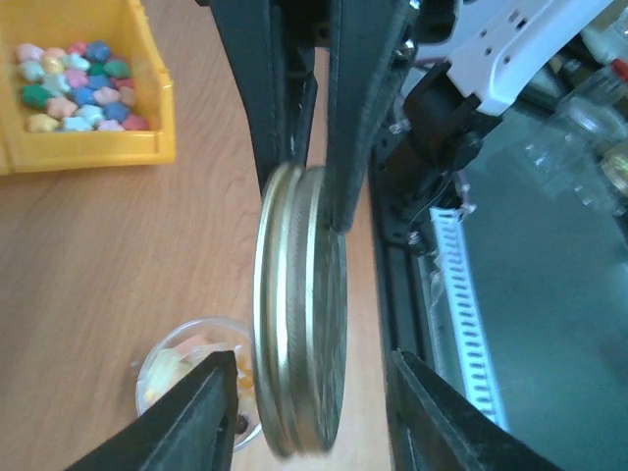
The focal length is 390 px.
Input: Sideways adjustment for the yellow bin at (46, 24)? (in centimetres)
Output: 25.3 cm left
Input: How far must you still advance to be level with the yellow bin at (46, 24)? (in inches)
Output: 13.3 in
